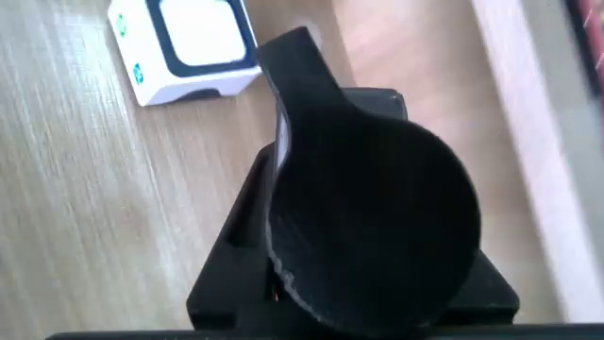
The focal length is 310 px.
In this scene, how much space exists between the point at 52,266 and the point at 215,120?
0.631 feet

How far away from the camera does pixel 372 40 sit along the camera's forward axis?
44.6cm

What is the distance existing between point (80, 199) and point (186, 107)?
129 mm

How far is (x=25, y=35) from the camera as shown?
246mm

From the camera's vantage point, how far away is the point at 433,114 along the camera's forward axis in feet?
1.281

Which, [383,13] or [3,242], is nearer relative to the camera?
[3,242]

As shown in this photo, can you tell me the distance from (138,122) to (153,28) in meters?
0.086

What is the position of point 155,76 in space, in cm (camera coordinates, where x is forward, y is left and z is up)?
(26.8, 12.8, 7.9)

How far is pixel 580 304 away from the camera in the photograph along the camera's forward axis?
0.218m

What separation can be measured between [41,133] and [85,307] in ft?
0.468

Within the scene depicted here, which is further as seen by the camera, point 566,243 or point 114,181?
point 114,181

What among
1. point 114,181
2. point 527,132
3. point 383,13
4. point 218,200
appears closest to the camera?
point 527,132

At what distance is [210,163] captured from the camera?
0.328m

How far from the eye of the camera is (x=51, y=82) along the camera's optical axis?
0.251 m

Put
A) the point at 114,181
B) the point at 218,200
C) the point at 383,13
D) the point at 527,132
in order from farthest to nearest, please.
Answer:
the point at 383,13
the point at 218,200
the point at 114,181
the point at 527,132

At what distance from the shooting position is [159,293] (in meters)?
0.279

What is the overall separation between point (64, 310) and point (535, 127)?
370 mm

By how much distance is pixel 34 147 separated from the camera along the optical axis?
0.238 meters

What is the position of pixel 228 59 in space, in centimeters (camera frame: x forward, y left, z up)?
(29.7, 7.0, 10.4)

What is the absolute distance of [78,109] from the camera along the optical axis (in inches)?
10.26

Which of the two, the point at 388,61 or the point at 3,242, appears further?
the point at 388,61

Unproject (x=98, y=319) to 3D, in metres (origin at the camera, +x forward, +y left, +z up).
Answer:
(0.248, 0.165, -0.125)

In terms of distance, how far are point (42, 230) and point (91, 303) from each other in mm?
69
